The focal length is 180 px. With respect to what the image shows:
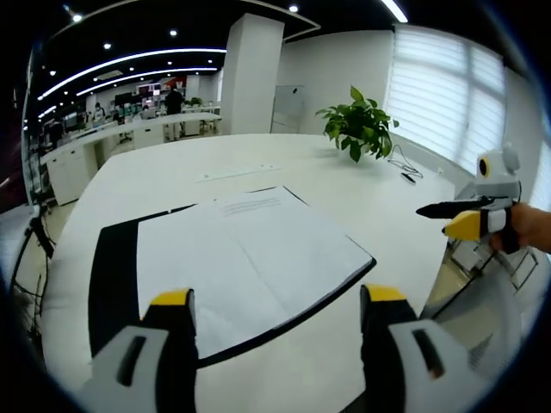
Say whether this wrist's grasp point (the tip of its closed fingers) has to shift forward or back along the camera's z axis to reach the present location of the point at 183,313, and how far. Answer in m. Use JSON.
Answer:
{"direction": "back", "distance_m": 0.053}

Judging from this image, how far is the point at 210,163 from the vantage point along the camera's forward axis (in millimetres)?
600

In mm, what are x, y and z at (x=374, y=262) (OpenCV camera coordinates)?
(178, 106, 289)

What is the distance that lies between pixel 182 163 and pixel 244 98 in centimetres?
235.9

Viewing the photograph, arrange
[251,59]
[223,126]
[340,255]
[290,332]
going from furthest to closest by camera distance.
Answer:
1. [223,126]
2. [251,59]
3. [340,255]
4. [290,332]

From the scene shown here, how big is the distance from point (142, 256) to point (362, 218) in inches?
18.56

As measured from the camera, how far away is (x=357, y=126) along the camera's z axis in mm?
708

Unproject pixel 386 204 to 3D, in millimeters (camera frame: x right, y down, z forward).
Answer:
(345, -5, 498)

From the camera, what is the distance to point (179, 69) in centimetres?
441.8

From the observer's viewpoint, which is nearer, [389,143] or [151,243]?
[151,243]

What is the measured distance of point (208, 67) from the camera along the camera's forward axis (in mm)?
4966

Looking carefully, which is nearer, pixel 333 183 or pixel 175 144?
pixel 333 183

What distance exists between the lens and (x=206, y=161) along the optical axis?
2.028ft

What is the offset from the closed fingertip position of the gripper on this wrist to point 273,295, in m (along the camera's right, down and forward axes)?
(-0.009, 0.058, 0.099)

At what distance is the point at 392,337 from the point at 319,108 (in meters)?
3.27

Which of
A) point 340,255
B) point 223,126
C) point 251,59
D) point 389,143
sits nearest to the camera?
point 340,255

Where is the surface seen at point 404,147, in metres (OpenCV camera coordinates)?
(1.625, -0.749, 1.821)

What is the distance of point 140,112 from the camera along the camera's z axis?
254.3cm

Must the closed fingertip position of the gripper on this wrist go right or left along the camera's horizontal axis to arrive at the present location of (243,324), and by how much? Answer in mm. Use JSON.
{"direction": "left", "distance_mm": 44}

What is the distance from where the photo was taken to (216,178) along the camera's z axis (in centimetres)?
50.5

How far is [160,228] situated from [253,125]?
2818mm

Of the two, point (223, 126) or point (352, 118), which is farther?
point (223, 126)

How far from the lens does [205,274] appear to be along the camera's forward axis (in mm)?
231

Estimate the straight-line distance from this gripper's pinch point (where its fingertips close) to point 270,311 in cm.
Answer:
10.7

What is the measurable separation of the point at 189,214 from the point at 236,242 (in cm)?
12.9

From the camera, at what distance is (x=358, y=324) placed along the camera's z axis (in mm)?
188

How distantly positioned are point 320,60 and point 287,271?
3.54 metres
